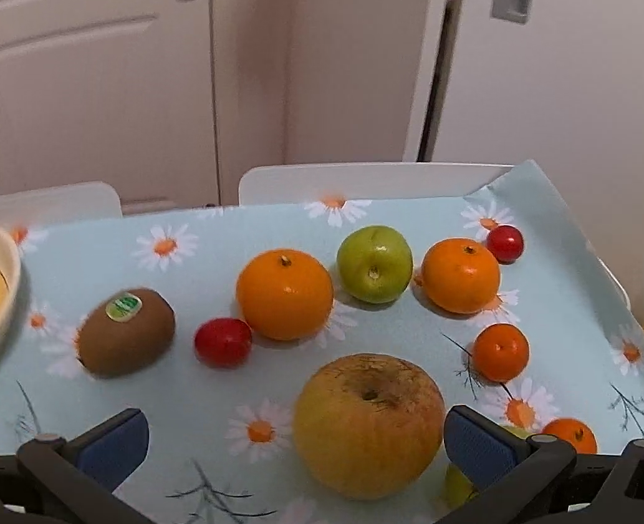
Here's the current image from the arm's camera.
### What distance is the spot at pixel (348, 48) from the camera at?
Options: 64.4 centimetres | 115.7 centimetres | 20.0 centimetres | 35.9 centimetres
64.4 centimetres

### For this photo, is the bench at (204, 405) or the spot at pixel (615, 327) closer to the camera?
Options: the spot at pixel (615, 327) | the bench at (204, 405)
the bench at (204, 405)

### Give me the direct distance from the spot at pixel (348, 48) to the big yellow-brown apple at (369, 424).
Options: 24.6 centimetres | 38.4 centimetres | 59.8 centimetres
59.8 centimetres

### I want to know how far the big yellow-brown apple at (369, 424) is from the camera.
Options: 18.8 centimetres | 9.1 centimetres
18.8 centimetres

### How much further from the lens than the spot at pixel (538, 478) is the spot at pixel (381, 416)?
Options: 21.0 centimetres | 11.5 centimetres
11.5 centimetres

### Which is nearer to us in this shot, the spot at pixel (83, 42) or the spot at pixel (209, 453)?
Options: the spot at pixel (209, 453) | the spot at pixel (83, 42)
the spot at pixel (209, 453)

